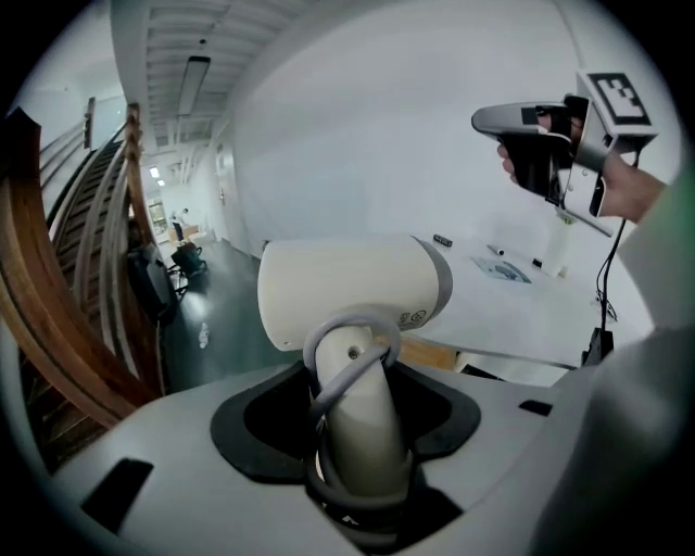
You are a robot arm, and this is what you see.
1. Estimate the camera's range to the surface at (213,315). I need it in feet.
about 4.0 feet
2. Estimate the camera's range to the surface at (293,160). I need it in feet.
about 3.3 feet
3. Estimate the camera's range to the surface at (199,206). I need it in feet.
about 10.8 feet
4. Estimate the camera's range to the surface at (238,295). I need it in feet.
about 4.9 feet
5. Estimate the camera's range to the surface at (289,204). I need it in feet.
about 4.1 feet
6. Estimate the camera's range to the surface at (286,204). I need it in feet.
about 4.2 feet
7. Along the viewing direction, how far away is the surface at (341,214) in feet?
about 3.2 feet
